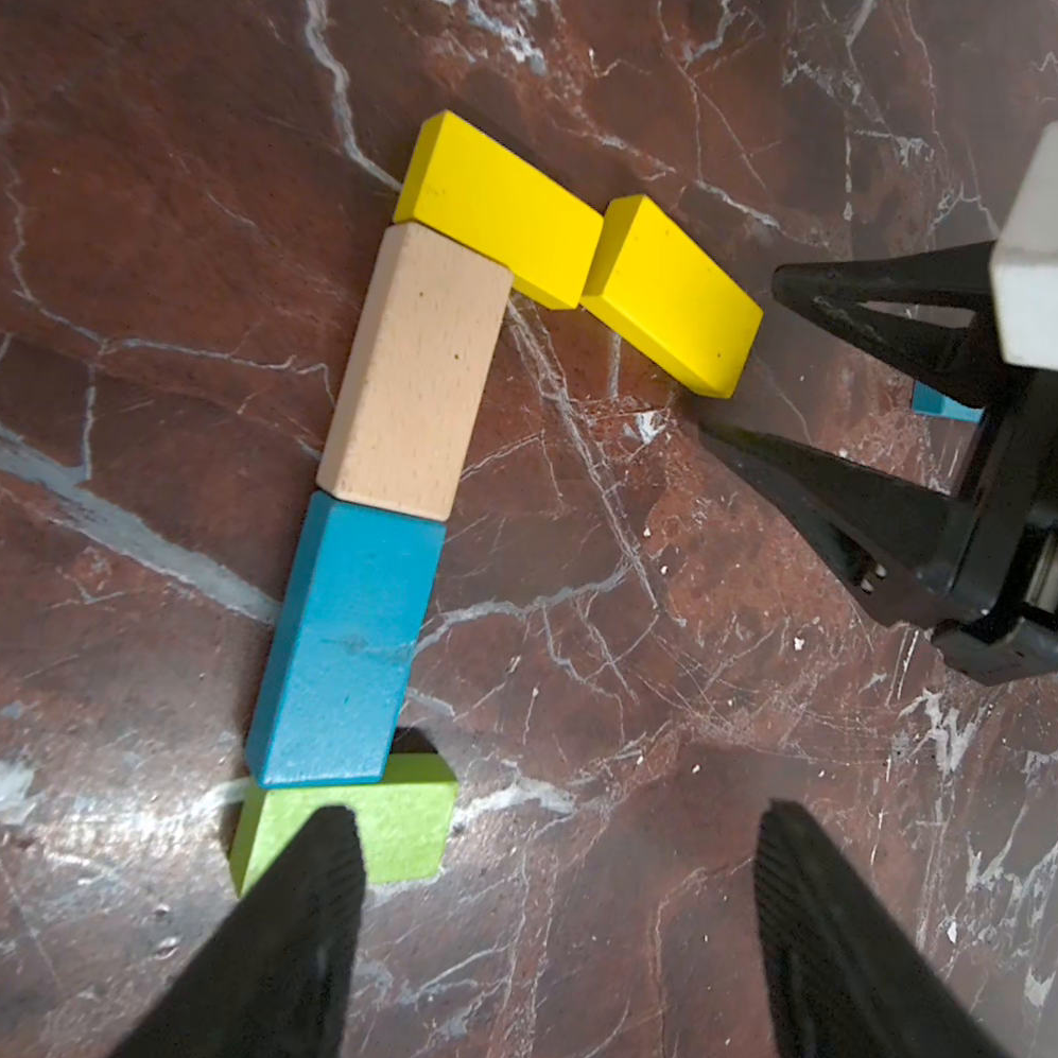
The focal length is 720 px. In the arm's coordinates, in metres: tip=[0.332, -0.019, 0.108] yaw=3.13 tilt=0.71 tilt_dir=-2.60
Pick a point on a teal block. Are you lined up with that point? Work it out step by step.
Teal block: pixel (344, 643)
Spot straight below the gripper: (346, 640)
Gap right in the picture ~ 0.000 m
Gap up in the picture ~ -0.001 m
Picture right, in the arm's axes = (cos(yaw), sin(yaw)) = (cos(3.13), sin(3.13)) = (-1.000, 0.012)
Picture up, in the arm's axes = (-sin(yaw), cos(yaw)) = (-0.012, -1.000)
Move = gap right * picture right + gap up * picture up = 0.000 * (-1.000, 0.012) + (-0.001) * (-0.012, -1.000) = (0.000, 0.001) m
Target = tip + move = (0.332, -0.019) + (0.000, 0.001) = (0.332, -0.018) m
Distance to move = sqrt(0.000**2 + 0.001**2) = 0.001 m
Lined up (within 0.02 m)? 0.001 < 0.02, so yes
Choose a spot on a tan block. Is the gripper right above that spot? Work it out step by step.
Tan block: pixel (417, 378)
Spot straight below the gripper: (346, 640)
Gap right in the picture ~ 0.017 m
Gap up in the picture ~ 0.054 m
Picture right, in the arm's axes = (cos(yaw), sin(yaw)) = (cos(3.13), sin(3.13)) = (-1.000, 0.012)
Picture up, in the arm's axes = (-sin(yaw), cos(yaw)) = (-0.012, -1.000)
Move = gap right * picture right + gap up * picture up = 0.017 * (-1.000, 0.012) + 0.054 * (-0.012, -1.000) = (-0.018, -0.054) m
Target = tip + move = (0.332, -0.019) + (-0.018, -0.054) = (0.314, -0.073) m
Distance to move = sqrt((-0.018)**2 + (-0.054)**2) = 0.057 m
Lined up (within 0.02 m)? 0.057 >= 0.02, so no
